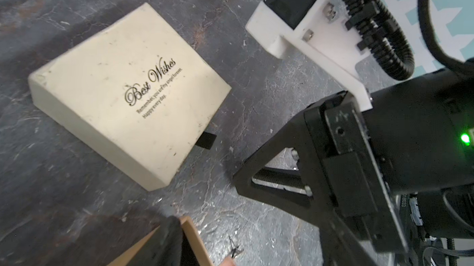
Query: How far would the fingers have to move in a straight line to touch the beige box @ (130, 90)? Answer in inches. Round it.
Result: approx. 4 in
